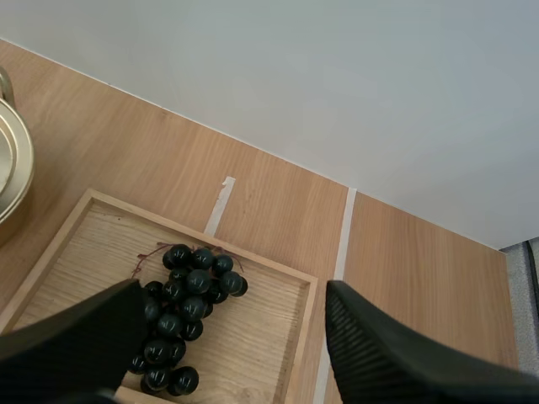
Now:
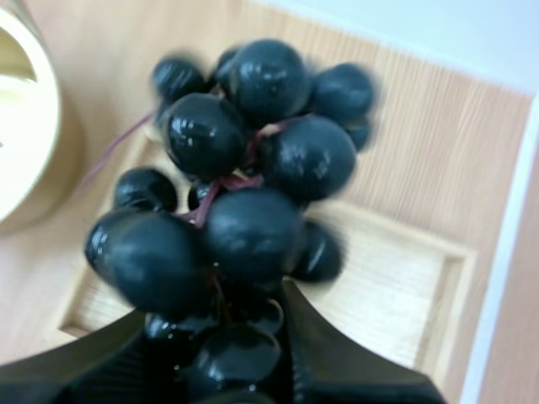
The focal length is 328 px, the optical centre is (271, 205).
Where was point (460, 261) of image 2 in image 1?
[309, 284]
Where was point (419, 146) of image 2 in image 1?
[283, 213]
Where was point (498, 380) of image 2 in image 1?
hidden
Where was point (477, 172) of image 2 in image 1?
[319, 231]
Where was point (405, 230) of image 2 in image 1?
[273, 264]
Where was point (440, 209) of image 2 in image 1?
[297, 254]
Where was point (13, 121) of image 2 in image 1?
out of view
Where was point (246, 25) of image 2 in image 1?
[168, 129]
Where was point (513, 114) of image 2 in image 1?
[338, 197]
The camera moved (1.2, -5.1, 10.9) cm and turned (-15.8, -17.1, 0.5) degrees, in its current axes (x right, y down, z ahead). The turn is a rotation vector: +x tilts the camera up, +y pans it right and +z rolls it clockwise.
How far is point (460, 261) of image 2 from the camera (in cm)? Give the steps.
Same point in image 1: (309, 284)
Lens distortion: small
Without the rotation = (309, 284) rotated by (15.8, 17.1, -0.5) degrees = (413, 193)
Shift in y = 193 - 261 = -68 px
Pixels from centre = 193 - 205 = -12 px
Depth = (focal length × move down - pixels from centre × move ahead) / shift = (328 × (-5.1) - (-12) × 10.9) / (-68) = (-1672.8 - (-130.8)) / (-68) = -1542 / (-68) = 22.7 cm
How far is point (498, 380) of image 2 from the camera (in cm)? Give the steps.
Same point in image 1: hidden, so can't triangulate
Depth ≈ 23.9 cm
